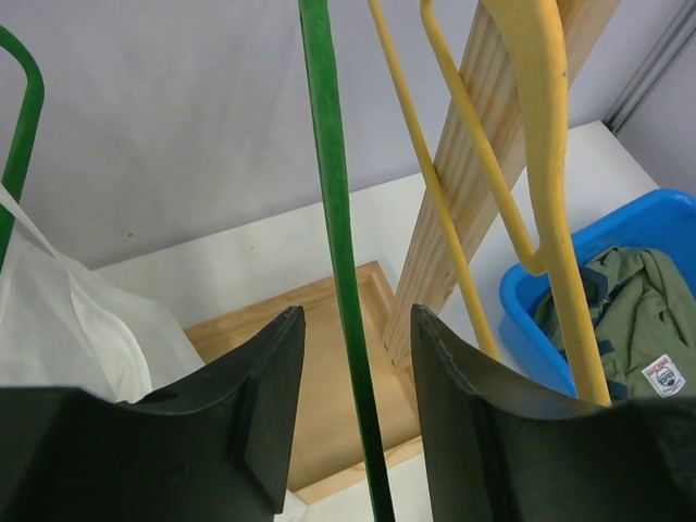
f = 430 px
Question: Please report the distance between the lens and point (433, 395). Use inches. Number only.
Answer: 3.9

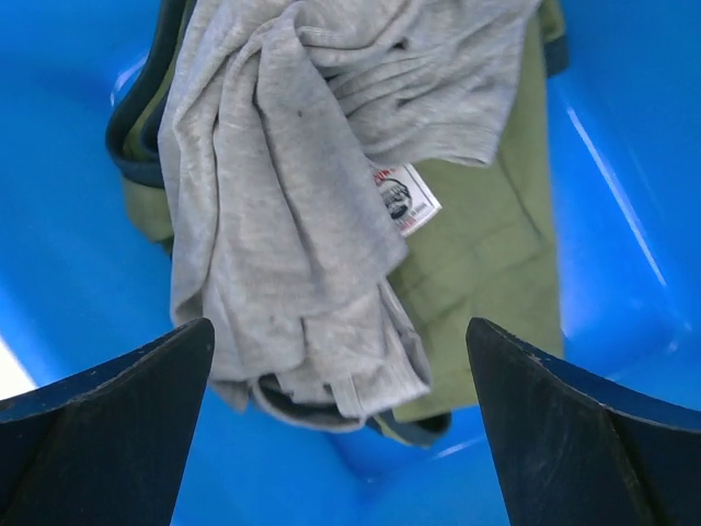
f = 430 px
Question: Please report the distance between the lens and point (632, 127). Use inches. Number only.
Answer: 8.7

